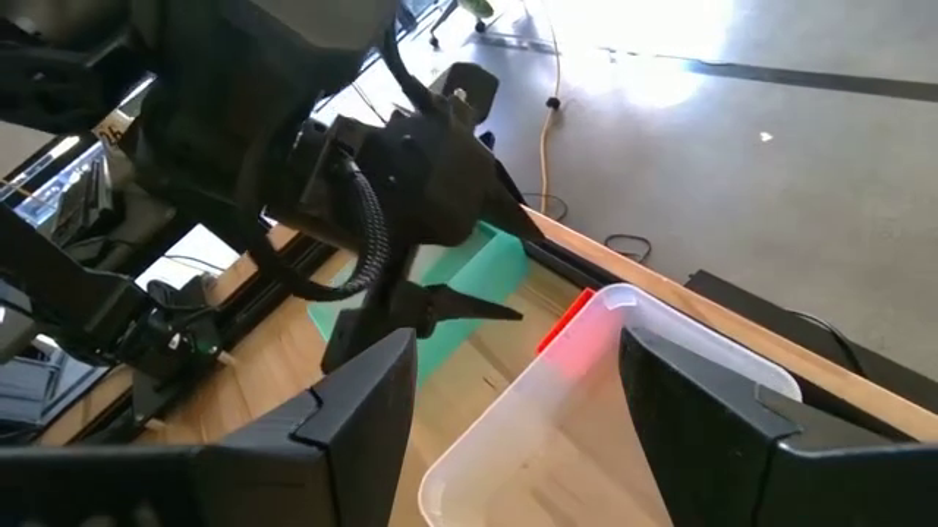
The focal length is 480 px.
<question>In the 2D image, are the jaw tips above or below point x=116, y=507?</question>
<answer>above</answer>
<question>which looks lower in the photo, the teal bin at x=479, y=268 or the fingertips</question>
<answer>the fingertips</answer>
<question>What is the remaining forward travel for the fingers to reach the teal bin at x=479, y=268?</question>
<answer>27.3 cm</answer>
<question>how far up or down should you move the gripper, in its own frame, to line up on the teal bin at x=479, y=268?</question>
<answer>down: 8.6 cm</answer>
